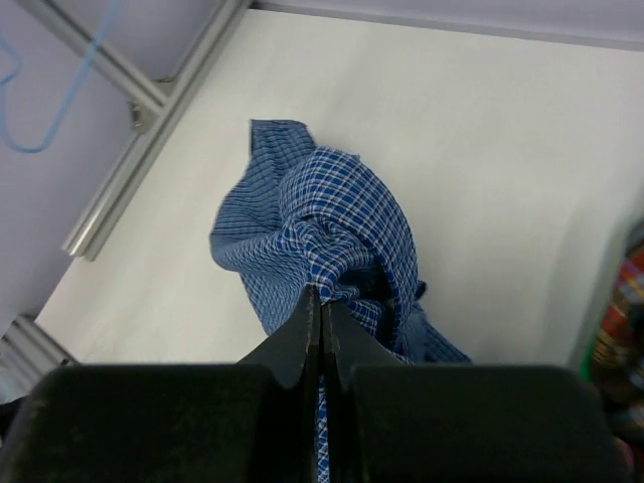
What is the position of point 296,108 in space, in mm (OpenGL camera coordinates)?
(-48, 224, -640)

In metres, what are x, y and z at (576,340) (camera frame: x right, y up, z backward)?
(0.256, -0.097, -0.400)

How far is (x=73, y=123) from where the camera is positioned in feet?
2.084

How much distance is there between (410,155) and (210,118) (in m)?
0.374

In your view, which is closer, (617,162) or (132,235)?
(617,162)

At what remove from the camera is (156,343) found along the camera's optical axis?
575mm

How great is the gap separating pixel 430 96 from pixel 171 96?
0.450 meters

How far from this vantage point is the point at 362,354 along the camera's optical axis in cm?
8.5

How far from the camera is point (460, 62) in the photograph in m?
0.562

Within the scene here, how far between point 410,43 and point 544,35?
187 mm

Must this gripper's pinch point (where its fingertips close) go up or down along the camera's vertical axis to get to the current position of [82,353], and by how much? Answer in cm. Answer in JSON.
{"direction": "down", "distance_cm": 15.1}

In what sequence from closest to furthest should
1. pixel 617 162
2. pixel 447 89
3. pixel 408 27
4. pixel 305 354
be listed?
pixel 305 354 → pixel 617 162 → pixel 447 89 → pixel 408 27

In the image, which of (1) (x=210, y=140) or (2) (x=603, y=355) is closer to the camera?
(2) (x=603, y=355)

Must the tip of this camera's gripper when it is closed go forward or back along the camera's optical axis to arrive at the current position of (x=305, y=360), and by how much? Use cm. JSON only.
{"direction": "back", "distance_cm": 6.7}

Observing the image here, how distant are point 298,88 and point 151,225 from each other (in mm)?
337

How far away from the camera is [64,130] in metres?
0.629

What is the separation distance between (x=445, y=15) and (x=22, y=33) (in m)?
0.607

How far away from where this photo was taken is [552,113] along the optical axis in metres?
0.491

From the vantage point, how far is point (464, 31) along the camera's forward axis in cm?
58.4

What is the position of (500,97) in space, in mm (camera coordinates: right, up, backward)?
(233, 199, -523)

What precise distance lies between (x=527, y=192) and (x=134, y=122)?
0.638 m

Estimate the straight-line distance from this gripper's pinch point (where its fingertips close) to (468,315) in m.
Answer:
0.341

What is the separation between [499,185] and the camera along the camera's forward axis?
1.581 ft

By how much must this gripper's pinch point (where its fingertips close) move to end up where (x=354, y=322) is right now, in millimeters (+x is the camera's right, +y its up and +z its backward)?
(10, -2, 42)

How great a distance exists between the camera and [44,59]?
22.41 inches

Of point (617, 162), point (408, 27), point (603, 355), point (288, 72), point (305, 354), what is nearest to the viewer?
point (305, 354)

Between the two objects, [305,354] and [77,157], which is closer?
[305,354]
